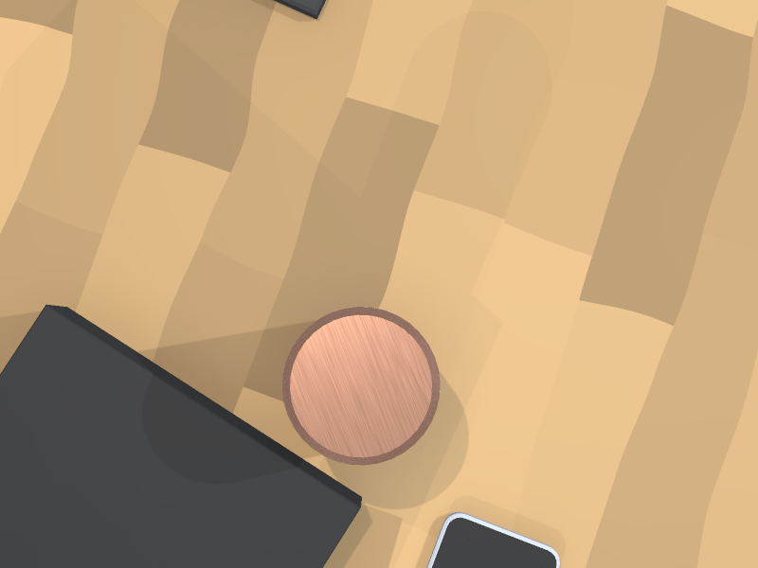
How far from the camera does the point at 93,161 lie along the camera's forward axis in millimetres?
596

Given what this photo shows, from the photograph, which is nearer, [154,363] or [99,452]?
[99,452]

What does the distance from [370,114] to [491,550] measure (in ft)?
0.843

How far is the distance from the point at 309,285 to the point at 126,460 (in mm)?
139

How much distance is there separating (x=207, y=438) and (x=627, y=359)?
0.787 feet

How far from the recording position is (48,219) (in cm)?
59.5

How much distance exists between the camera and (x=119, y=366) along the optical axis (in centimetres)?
55.0

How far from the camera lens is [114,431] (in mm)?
548

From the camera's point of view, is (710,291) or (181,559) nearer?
(181,559)

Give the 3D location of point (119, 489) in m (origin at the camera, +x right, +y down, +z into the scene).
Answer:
(-0.137, 0.109, 0.546)

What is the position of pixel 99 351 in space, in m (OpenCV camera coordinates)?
(-0.149, 0.036, 0.550)

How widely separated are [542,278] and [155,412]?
22.8 cm

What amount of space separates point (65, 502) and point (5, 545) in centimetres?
3.9

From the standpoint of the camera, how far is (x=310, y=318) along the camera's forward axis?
591 mm

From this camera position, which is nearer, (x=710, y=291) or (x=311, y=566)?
(x=311, y=566)

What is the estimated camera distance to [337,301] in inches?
23.30

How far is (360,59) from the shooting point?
600 millimetres

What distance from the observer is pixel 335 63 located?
1.968 ft

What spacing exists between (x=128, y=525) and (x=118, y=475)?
0.088 ft

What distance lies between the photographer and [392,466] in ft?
1.924

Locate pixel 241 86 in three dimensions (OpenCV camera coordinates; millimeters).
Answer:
(-80, -114, 599)
